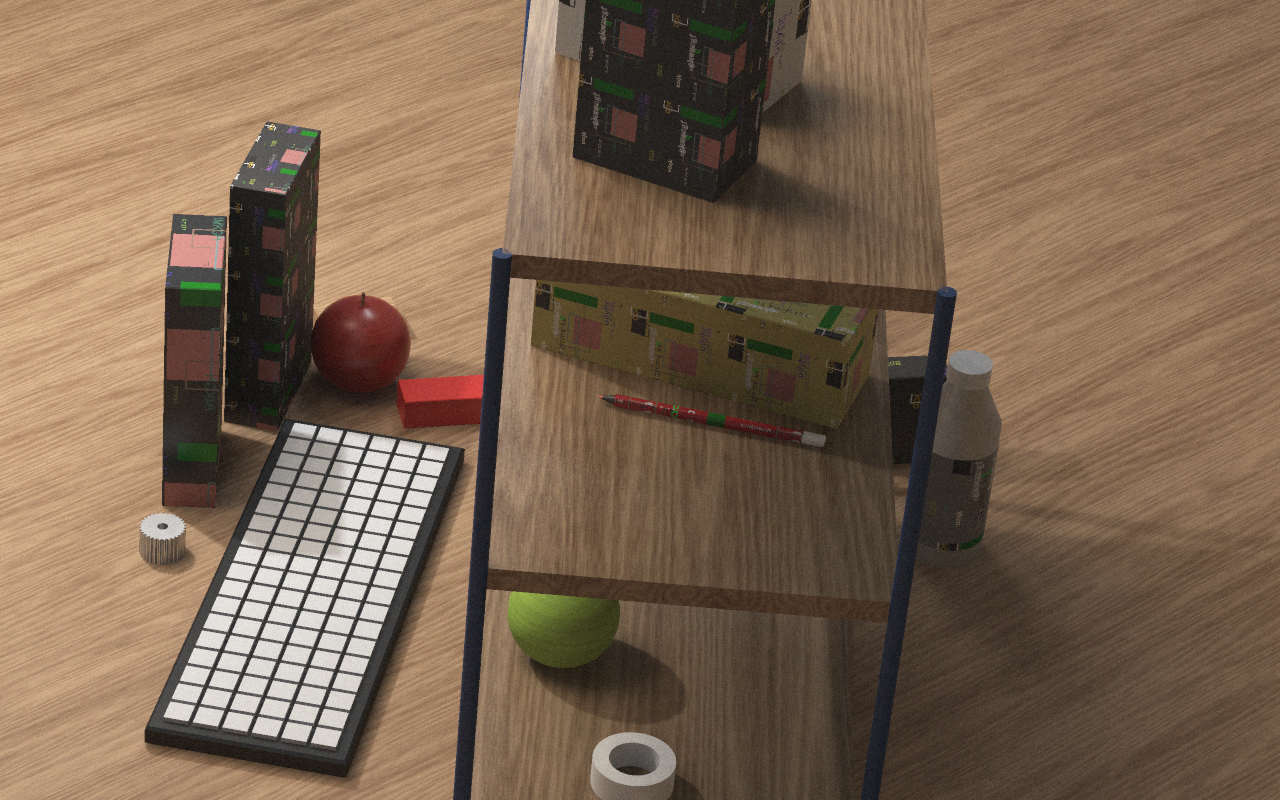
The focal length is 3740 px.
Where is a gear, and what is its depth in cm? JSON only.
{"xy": [162, 539], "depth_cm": 249.5}
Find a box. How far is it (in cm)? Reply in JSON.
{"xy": [193, 360], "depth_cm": 249.5}
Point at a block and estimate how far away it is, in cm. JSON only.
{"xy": [440, 401], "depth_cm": 265.5}
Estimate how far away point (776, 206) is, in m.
2.098
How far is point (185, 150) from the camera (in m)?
2.956
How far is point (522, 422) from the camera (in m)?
2.277
